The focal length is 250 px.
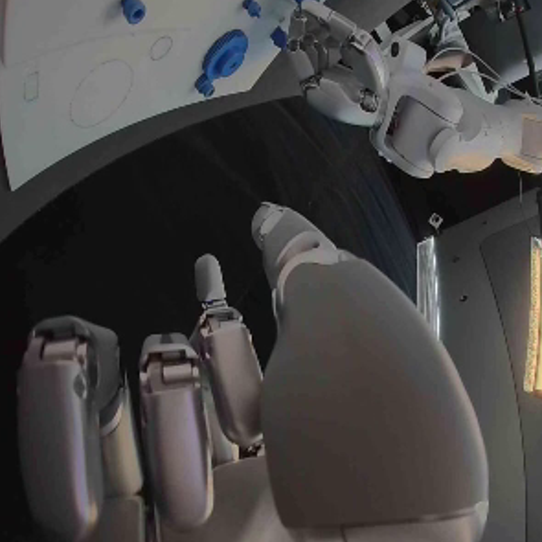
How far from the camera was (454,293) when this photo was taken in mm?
1871

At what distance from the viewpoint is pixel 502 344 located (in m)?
1.267

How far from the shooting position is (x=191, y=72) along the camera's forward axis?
264 millimetres

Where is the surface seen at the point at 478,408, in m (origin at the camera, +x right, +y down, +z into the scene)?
(1.319, 0.658, 1.131)

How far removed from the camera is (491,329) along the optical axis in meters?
1.401

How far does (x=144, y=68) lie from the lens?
0.647ft

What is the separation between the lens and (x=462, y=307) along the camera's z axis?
1.722m

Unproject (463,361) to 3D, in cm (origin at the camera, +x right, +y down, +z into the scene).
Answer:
(141.7, 48.9, 143.6)

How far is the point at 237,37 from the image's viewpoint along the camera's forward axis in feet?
0.814

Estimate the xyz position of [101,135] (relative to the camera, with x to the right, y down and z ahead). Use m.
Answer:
(-0.179, -0.121, 0.220)

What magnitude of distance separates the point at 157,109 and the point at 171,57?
69 mm

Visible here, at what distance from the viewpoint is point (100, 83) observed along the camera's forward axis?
0.544 ft

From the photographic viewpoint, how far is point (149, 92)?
0.770 feet
